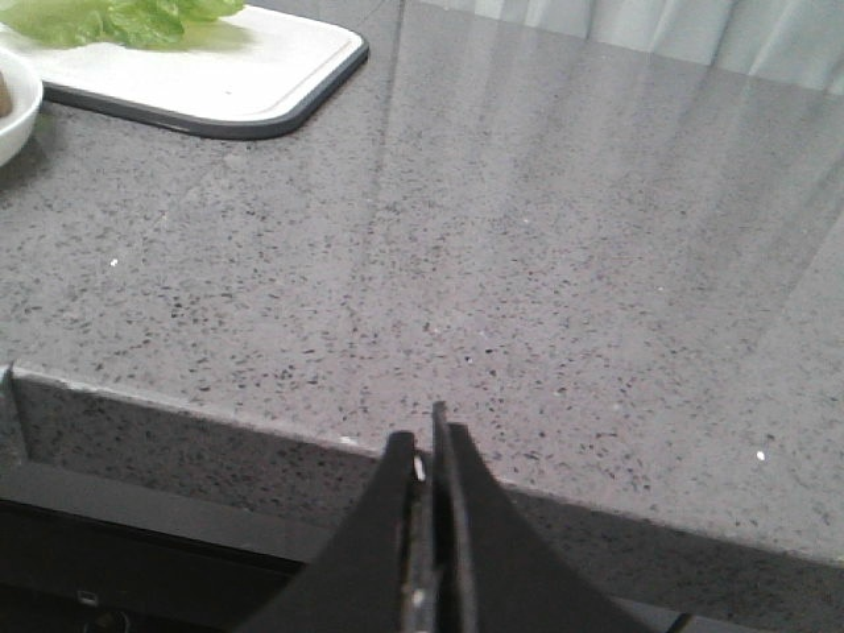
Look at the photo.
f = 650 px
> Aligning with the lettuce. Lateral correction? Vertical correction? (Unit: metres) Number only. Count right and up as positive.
[-0.209, 0.088]
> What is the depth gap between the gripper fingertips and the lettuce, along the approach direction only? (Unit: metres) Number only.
0.302
